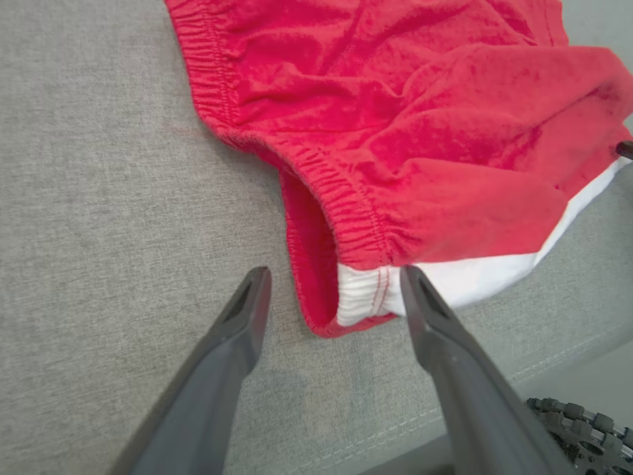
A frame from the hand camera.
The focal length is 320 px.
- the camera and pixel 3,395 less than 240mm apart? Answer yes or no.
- yes
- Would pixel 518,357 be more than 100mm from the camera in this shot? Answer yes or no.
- yes
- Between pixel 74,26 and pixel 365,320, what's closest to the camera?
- pixel 365,320
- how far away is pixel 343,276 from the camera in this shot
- 107mm
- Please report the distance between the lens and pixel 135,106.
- 156mm
